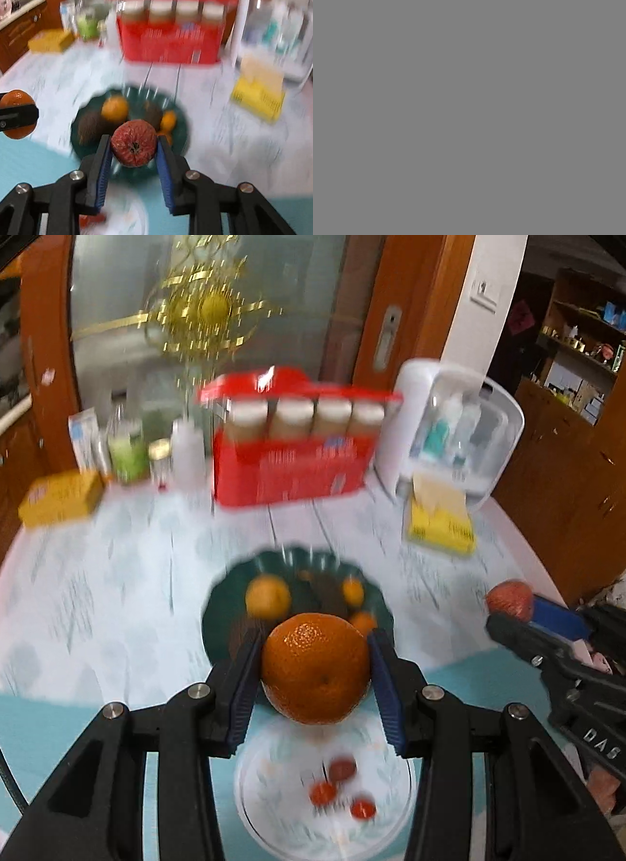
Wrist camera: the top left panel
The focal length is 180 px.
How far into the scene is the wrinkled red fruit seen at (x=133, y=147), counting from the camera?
4.2 in
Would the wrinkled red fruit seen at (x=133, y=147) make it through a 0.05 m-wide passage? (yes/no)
yes
